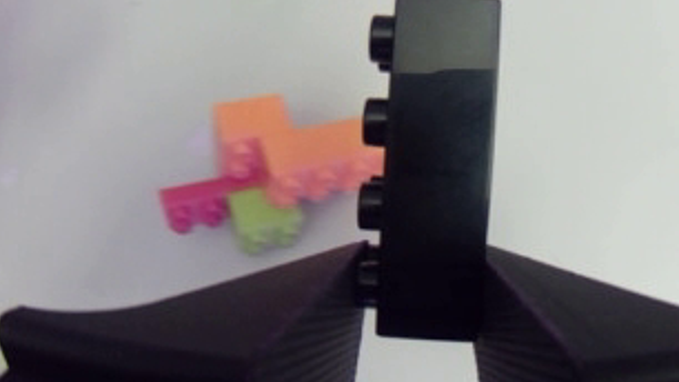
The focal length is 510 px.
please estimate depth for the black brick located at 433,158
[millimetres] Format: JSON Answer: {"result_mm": 101}
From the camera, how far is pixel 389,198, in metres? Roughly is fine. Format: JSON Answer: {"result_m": 0.10}
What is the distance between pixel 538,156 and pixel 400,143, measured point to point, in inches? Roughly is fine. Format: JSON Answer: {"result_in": 6}
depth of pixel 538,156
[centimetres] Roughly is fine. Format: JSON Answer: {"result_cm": 23}
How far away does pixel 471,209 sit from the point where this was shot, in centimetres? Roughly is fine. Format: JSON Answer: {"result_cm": 10}
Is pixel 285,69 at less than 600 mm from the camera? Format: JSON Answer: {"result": true}
